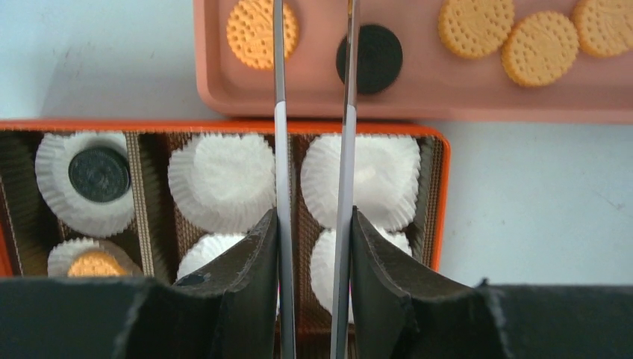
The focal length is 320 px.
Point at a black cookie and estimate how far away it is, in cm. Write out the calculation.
Position in the image: (98, 167)
Opposite edges: (94, 147), (103, 202)
Span in the image = √((103 - 94)² + (202 - 147)²) = 56 px
Physical span ≈ 4.4 cm
Depth = focal length · physical span / span in the image = 320 · 4.4 / 56 = 25.1 cm
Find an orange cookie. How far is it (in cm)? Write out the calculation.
Position in the image: (475, 22)
Opposite edges: (438, 29), (510, 29)
Span in the image = 510 - 438 = 72 px
Physical span ≈ 4.7 cm
Depth = focal length · physical span / span in the image = 320 · 4.7 / 72 = 20.9 cm
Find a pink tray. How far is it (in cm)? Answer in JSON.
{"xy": [447, 86], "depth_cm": 23.2}
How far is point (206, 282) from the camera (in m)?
0.071
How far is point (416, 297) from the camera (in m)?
0.052
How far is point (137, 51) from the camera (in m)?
0.246
